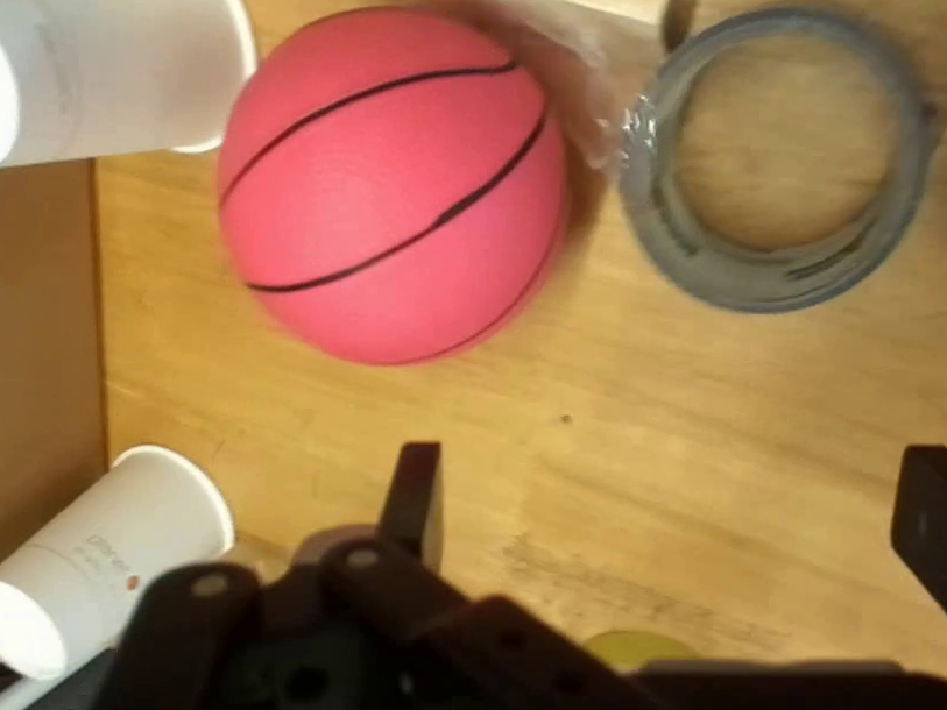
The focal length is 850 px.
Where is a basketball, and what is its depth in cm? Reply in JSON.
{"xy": [390, 183], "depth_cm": 24.8}
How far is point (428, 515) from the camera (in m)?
0.13
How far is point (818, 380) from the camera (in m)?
0.33
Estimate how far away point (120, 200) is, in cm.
42.5
